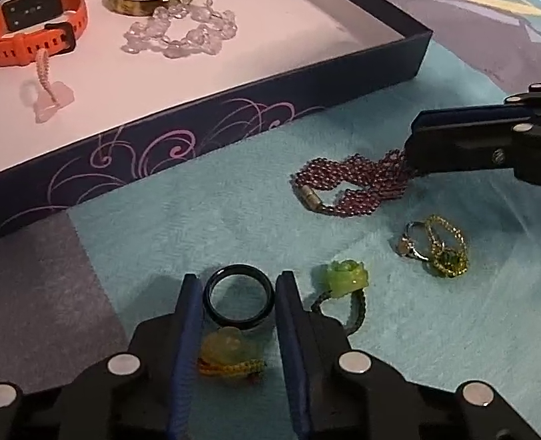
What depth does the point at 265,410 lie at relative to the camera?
0.12 m

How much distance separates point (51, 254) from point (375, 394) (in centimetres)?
11.8

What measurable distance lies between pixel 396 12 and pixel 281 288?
185mm

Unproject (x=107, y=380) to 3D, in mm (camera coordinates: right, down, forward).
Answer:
(-32, 33, 73)

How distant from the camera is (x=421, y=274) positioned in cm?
14.8

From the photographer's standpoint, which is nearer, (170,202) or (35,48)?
(170,202)

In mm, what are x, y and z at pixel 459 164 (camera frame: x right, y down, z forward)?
(74, -20, 147)

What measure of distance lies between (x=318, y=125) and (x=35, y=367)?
155 millimetres

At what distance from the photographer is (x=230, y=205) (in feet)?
0.51

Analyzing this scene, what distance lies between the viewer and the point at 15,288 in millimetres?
123

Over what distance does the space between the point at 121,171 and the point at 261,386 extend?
9.1 cm

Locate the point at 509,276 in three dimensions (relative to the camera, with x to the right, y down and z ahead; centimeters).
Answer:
(10.1, 2.6, 15.1)

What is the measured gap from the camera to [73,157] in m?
0.13

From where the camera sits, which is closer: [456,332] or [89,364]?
[89,364]

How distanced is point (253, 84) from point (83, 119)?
0.08 meters

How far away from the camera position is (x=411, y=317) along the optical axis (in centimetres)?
13.8

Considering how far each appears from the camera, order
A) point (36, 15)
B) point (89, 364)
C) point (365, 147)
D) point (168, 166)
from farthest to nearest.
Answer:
1. point (36, 15)
2. point (365, 147)
3. point (168, 166)
4. point (89, 364)

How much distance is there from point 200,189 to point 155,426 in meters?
0.10

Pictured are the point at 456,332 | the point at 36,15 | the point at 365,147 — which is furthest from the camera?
the point at 36,15

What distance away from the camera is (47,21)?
0.714 feet

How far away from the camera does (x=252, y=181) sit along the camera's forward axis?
16.4cm

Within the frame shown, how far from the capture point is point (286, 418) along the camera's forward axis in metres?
0.12

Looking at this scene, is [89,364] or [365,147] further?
[365,147]
